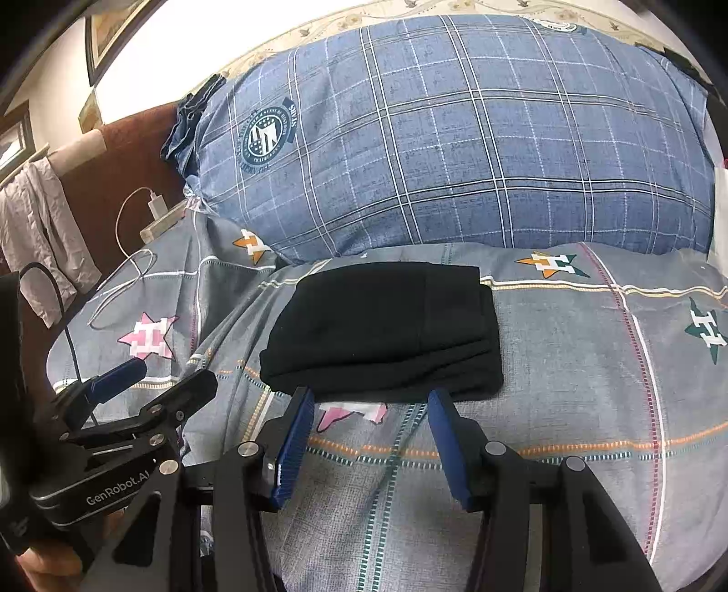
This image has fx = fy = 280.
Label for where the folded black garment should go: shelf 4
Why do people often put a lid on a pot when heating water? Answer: A lid keeps the heat in, so the water boils sooner.
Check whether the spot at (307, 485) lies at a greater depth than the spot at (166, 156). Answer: Nope
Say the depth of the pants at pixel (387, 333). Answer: 21.7cm
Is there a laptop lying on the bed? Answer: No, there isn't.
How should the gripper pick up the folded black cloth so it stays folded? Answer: Grip all the folded layers together and lift slowly, keeping it level.
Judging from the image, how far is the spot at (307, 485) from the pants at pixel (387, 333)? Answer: 13.6cm
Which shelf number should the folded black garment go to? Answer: It should go to shelf 4.
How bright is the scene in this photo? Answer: Well lit, with a very bright wall
